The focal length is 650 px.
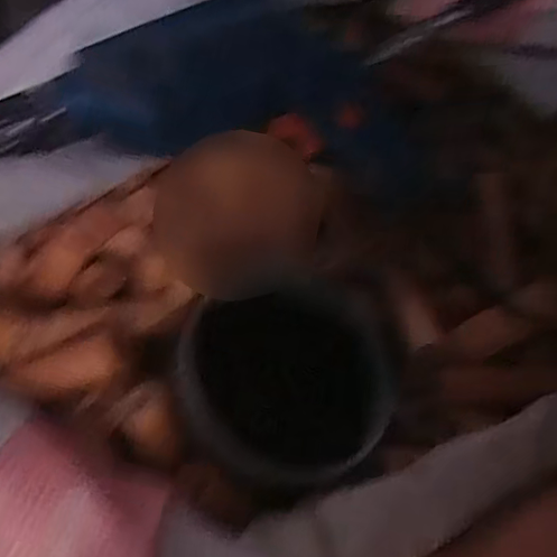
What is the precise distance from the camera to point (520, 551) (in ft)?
1.043

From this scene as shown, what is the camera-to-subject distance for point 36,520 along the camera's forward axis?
267 millimetres

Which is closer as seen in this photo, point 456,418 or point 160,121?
point 456,418

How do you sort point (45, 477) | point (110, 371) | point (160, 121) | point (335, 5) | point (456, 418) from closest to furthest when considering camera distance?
point (45, 477) → point (110, 371) → point (456, 418) → point (160, 121) → point (335, 5)

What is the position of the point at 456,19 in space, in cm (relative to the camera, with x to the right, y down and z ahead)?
(12.7, -18.8, 48.3)

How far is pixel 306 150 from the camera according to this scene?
413 millimetres

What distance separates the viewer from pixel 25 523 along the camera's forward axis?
26.6 centimetres

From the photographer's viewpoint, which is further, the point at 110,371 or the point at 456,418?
the point at 456,418

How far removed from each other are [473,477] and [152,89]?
0.276 metres

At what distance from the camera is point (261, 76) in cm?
41.2

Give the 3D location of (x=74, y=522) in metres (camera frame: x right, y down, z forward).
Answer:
(-0.086, 0.101, 0.271)

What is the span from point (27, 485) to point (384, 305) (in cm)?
21.3

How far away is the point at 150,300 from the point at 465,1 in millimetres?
318

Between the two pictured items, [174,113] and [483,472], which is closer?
[483,472]

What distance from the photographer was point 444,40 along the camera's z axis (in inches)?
19.09

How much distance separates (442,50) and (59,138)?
28.7 cm

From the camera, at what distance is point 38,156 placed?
0.371m

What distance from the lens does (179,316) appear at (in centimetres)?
36.2

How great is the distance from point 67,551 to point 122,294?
14.7 centimetres

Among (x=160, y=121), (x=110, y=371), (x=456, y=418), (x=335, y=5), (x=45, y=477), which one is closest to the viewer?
(x=45, y=477)

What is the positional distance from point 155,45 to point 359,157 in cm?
15.0

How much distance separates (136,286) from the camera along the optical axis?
14.78 inches

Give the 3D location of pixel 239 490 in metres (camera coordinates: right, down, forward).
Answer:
(-0.019, 0.096, 0.307)
